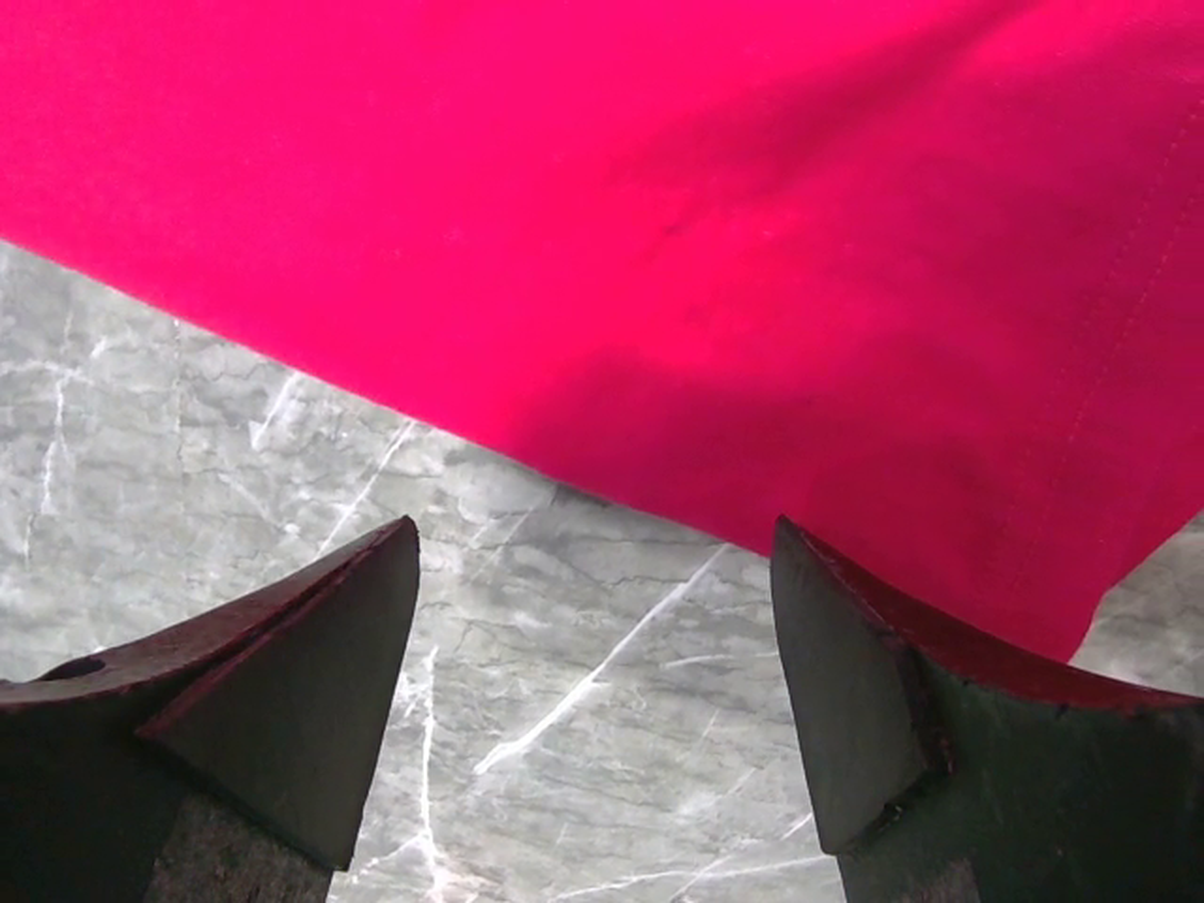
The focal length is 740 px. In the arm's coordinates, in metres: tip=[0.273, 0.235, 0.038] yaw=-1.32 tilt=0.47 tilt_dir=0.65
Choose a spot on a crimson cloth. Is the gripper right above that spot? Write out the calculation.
Crimson cloth: at (841, 264)
Where the gripper would land: (613, 486)
Error right in the image ≈ 0.043 m
Error up in the image ≈ 0.053 m
Image right, in the arm's axes = (cos(yaw), sin(yaw)) = (cos(-1.32), sin(-1.32)) = (0.248, -0.969)
Image up, in the arm's axes = (-sin(yaw), cos(yaw)) = (0.969, 0.248)
Move = error right × image right + error up × image up = 0.043 × (0.248, -0.969) + 0.053 × (0.969, 0.248) = (0.062, -0.029) m
New position = tip + move = (0.273, 0.235) + (0.062, -0.029) = (0.335, 0.206) m
Length of the move = √(0.062² + (-0.029)²) = 0.068 m
Lined up (within 0.02 m)? 0.068 ≥ 0.02, so no
